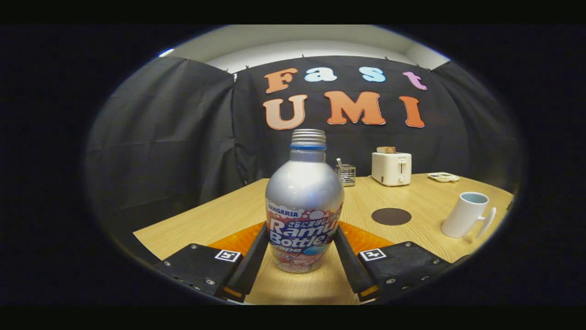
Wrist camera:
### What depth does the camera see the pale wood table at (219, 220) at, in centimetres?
39.5 cm

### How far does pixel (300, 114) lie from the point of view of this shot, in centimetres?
93.7 cm

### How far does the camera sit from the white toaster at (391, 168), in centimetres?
53.3 cm

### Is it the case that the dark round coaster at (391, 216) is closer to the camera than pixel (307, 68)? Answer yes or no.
yes

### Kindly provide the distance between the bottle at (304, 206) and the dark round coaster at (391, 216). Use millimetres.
348 mm

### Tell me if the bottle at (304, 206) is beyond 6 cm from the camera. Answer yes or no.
yes

